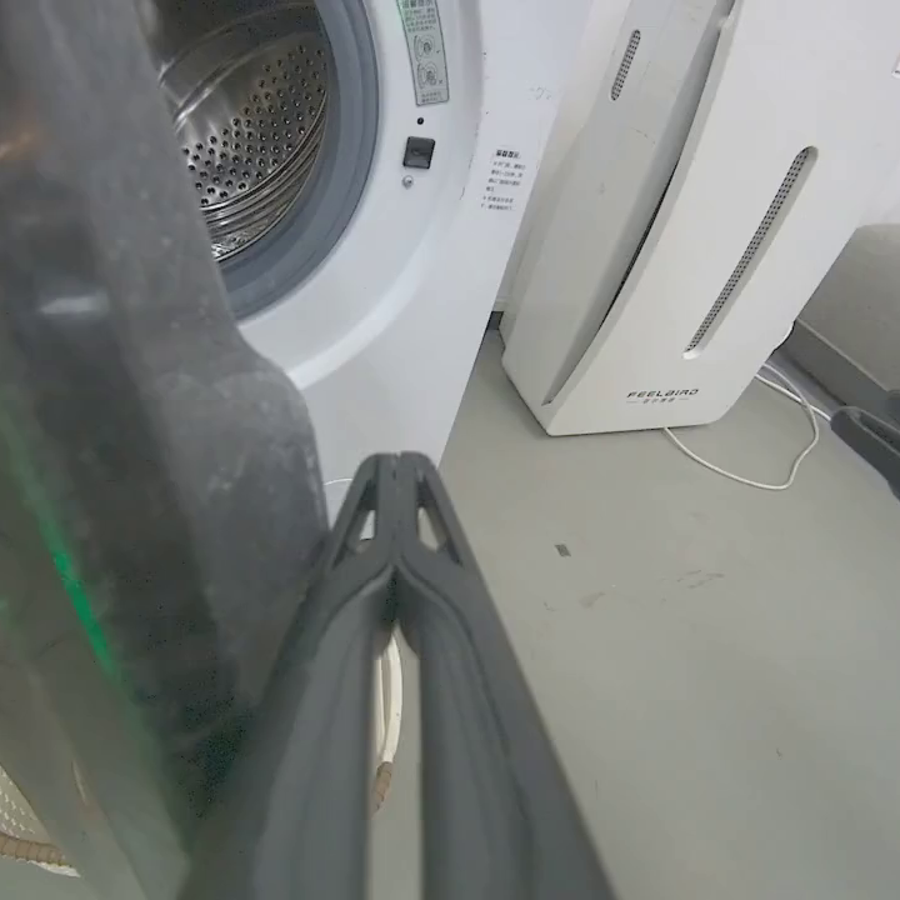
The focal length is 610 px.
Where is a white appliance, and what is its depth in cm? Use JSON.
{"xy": [763, 104], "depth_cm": 66.3}
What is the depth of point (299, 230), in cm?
47.9
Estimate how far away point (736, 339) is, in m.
0.94
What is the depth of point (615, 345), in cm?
88.5
